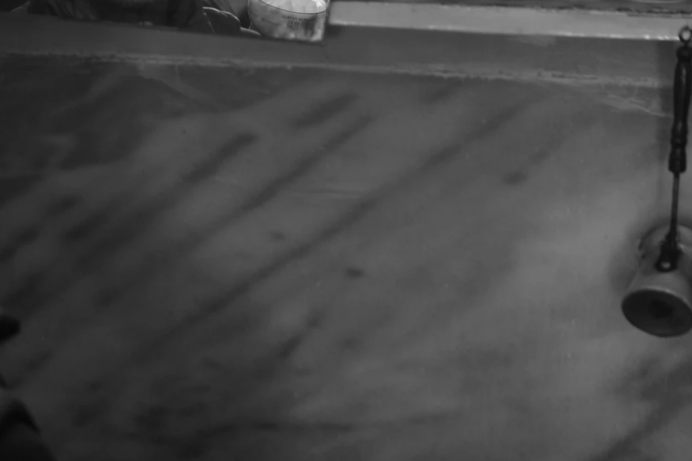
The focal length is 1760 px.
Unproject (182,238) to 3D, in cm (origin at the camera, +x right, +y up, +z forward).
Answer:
(-20, -1, 212)

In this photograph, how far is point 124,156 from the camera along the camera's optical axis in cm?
210

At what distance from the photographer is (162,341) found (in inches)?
84.3

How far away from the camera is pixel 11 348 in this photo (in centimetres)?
215

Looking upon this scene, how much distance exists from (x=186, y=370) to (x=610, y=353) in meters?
0.51

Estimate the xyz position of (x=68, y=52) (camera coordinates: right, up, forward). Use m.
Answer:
(-0.33, 0.21, 2.08)

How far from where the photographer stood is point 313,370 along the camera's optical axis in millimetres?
2134

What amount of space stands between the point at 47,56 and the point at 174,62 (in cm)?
15

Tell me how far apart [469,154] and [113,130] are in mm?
423

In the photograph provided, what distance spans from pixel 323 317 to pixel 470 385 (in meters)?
0.19

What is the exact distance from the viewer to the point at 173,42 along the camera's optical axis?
208cm

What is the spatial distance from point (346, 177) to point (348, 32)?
17 centimetres

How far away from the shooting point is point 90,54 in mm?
2085

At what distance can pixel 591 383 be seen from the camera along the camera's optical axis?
211 centimetres

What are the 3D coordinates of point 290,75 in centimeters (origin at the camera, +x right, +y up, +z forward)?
(-6, 18, 206)

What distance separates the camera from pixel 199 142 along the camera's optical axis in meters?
2.09

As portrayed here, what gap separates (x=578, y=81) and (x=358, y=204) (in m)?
0.29

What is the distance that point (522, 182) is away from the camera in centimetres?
207
